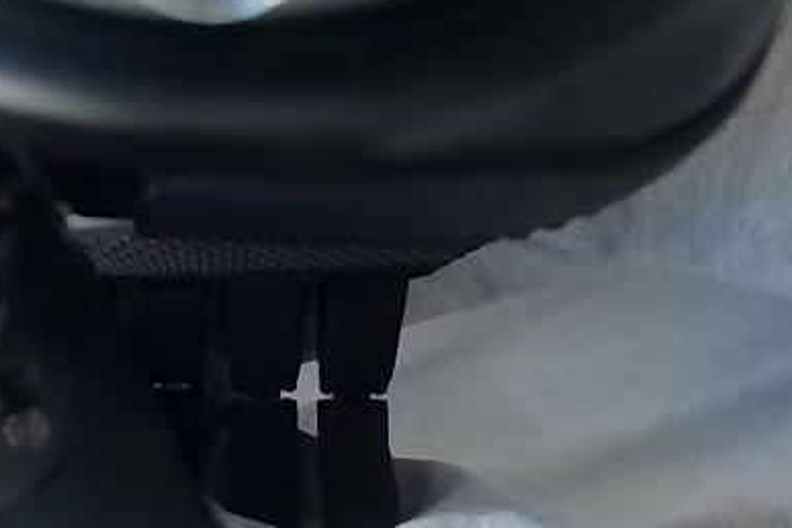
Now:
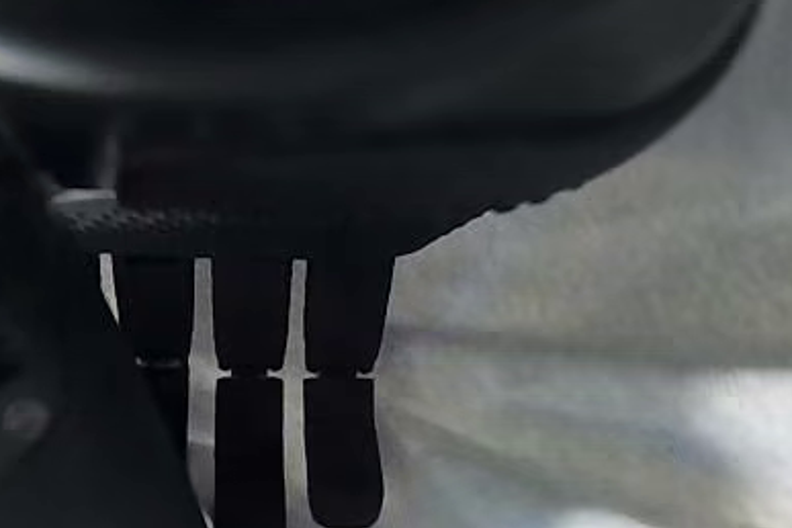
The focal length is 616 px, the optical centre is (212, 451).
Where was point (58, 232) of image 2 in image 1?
on the gripper
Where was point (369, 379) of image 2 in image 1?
moved
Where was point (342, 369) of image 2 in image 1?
moved
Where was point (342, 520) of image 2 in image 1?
moved
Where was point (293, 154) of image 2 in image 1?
on the gripper
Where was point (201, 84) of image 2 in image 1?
on the gripper
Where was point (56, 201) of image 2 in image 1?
on the gripper
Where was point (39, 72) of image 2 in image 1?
moved
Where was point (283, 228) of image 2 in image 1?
on the gripper
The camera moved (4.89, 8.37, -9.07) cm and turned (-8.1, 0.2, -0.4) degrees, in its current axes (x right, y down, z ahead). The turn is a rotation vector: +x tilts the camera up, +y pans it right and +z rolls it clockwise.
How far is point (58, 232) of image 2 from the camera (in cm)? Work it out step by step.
Match in image 1: it moves with the camera, so can't triangulate
Depth ~ 5.5 cm
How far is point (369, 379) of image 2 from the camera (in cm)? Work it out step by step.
Match in image 1: it moved, so can't triangulate
Depth ~ 11.8 cm
